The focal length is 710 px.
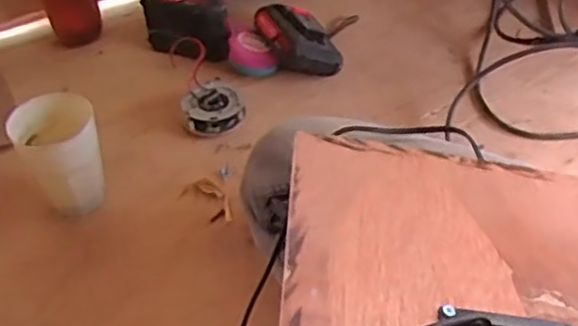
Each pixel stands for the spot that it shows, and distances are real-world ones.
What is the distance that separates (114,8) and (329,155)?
0.61 meters

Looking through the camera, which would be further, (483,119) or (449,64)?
(449,64)

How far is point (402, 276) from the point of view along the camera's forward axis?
0.40 m

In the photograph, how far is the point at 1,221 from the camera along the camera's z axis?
0.70m

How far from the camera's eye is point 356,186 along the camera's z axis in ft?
1.48

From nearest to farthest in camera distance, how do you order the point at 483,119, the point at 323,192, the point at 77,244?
the point at 323,192 < the point at 77,244 < the point at 483,119

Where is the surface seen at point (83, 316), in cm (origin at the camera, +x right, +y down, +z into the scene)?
(-17.8, 13.3, 62.7)

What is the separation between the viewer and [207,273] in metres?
0.65

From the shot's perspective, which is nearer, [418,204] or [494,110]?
[418,204]

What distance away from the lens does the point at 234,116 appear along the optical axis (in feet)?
2.55

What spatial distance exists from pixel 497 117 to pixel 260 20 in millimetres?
297

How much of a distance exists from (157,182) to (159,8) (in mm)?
225

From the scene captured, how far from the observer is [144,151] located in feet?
2.51

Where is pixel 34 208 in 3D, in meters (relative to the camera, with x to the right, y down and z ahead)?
(-0.247, 0.044, 0.704)

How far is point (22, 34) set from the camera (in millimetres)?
905

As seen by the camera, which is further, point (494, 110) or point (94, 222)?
point (494, 110)

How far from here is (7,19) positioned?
2.968ft

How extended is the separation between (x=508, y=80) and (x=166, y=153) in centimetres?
40.4

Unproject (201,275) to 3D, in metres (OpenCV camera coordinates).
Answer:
(-0.079, 0.102, 0.649)

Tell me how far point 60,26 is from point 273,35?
279mm

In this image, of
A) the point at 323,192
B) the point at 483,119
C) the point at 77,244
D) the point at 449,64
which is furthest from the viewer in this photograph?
the point at 449,64

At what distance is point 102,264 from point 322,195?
12.20 inches

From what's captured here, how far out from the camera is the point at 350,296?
1.223ft
